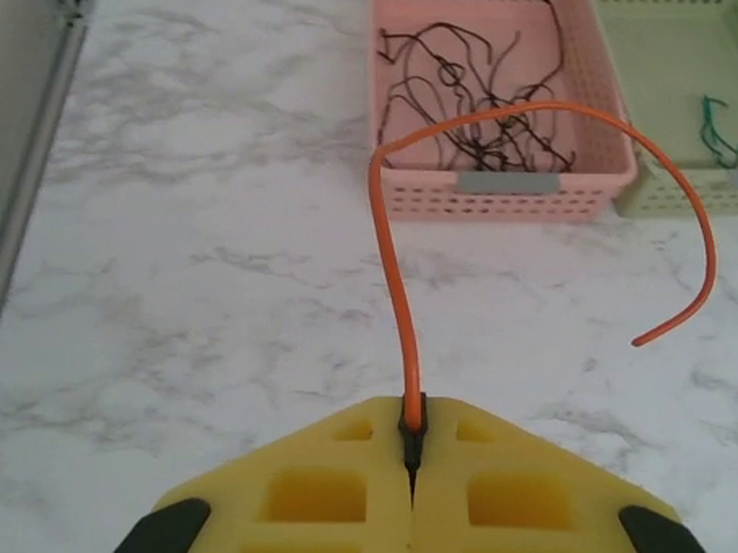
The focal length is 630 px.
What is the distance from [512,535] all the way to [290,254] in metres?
0.49

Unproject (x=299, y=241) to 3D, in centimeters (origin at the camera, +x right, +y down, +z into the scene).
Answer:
(-5.8, -3.0, 54.5)

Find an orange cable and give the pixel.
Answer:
(545,106)

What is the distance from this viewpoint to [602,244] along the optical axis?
0.55 meters

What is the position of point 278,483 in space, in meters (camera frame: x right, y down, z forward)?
(-0.010, 0.023, 0.073)

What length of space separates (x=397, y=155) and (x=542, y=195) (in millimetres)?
143

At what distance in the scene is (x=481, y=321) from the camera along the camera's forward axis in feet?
1.68

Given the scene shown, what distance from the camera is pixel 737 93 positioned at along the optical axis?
2.039 ft

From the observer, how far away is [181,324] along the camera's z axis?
0.51 meters

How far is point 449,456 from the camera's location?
7.5 cm

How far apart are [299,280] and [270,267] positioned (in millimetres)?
28

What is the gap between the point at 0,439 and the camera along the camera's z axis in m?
0.47

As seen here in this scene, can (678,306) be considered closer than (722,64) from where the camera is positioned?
Yes

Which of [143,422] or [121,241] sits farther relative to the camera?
[121,241]

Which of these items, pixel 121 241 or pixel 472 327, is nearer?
pixel 472 327

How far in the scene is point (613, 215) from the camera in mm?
559

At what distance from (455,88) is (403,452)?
23.05 inches

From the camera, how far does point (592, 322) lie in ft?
1.68
